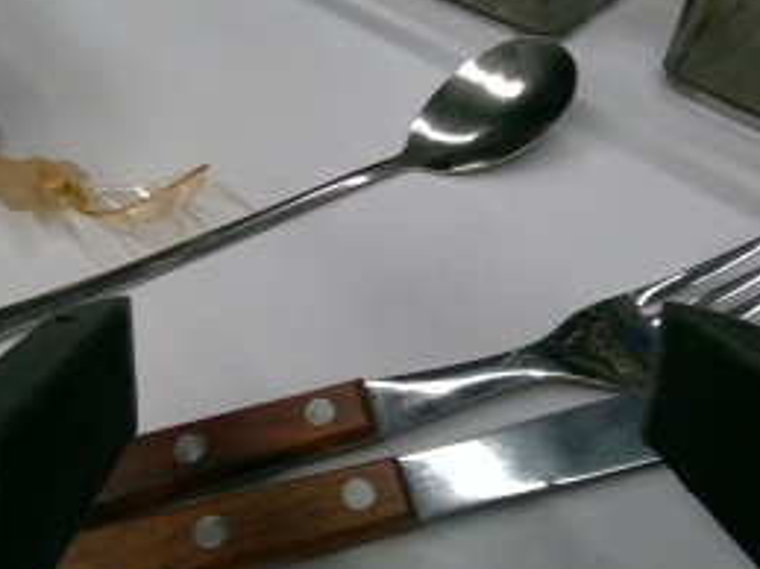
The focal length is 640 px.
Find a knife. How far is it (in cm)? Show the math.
Location: (136, 558)
Opposite edges: (329, 473), (348, 547)
Size in the image = sqrt((348 - 329)**2 + (547 - 473)**2) = 76 px
Real size ~ 1.3 cm
Distance from the camera = focal length * real size / size in the image = 640 * 1.3 / 76 = 10.9 cm
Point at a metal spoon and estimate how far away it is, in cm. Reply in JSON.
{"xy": [506, 98], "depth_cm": 17.0}
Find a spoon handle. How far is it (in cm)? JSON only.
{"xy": [7, 318], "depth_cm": 16.0}
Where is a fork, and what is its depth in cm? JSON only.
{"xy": [195, 456], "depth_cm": 12.3}
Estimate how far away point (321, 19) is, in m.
0.234
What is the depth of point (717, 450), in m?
0.076
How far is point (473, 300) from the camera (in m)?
0.149
